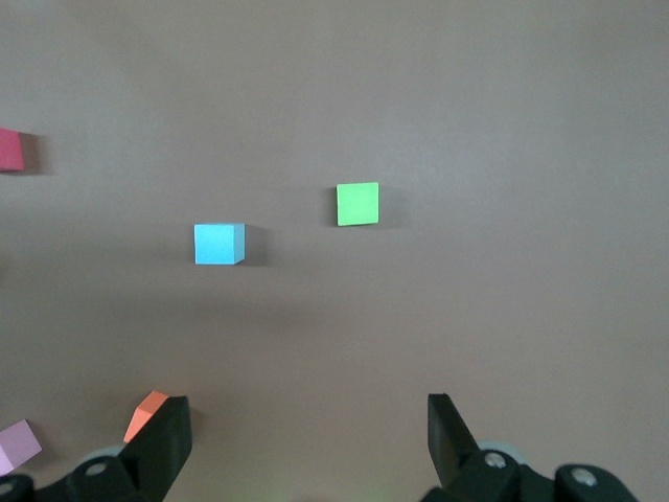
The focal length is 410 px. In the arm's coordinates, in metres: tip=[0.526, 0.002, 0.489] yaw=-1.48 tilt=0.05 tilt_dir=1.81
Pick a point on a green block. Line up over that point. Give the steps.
Green block: at (356, 198)
Going straight down, the gripper lands at: (342, 251)
Error right in the picture ≈ 0.023 m
Error up in the picture ≈ 0.084 m
Picture right, in the arm's axes = (cos(yaw), sin(yaw)) = (cos(-1.48), sin(-1.48)) = (0.091, -0.996)
Picture up, in the arm's axes = (-sin(yaw), cos(yaw)) = (0.996, 0.091)
Move = error right * picture right + error up * picture up = 0.023 * (0.091, -0.996) + 0.084 * (0.996, 0.091) = (0.086, -0.015) m
Target = tip + move = (0.526, 0.002) + (0.086, -0.015) = (0.612, -0.013) m
Length of the move = sqrt(0.086^2 + (-0.015)^2) = 0.087 m
Lined up already (within 0.02 m)? 0.087 >= 0.02, so no
